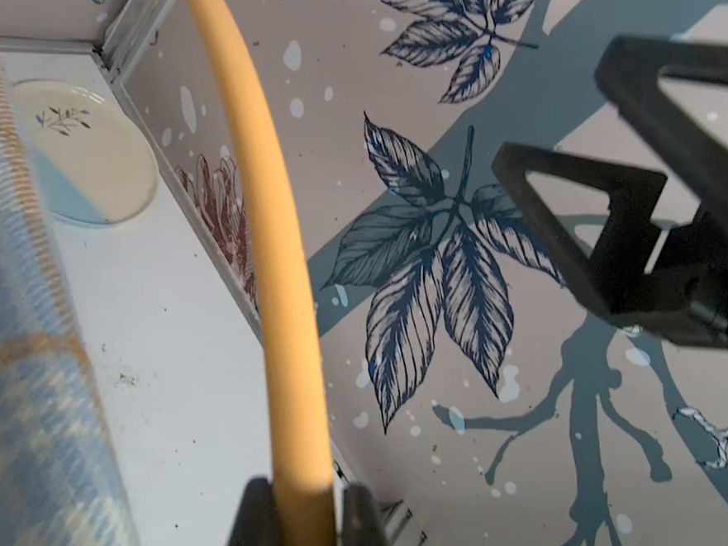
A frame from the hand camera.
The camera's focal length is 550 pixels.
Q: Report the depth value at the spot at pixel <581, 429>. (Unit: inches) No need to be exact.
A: 25 inches.
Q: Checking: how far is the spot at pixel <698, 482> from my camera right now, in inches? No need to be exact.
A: 23 inches.
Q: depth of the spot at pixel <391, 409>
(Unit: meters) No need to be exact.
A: 0.74 meters.
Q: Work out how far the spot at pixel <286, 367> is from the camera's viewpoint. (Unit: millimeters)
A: 95 millimeters.
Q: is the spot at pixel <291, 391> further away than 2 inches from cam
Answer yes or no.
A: Yes.
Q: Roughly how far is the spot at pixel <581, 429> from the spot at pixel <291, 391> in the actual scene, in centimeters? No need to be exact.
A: 60 centimeters.
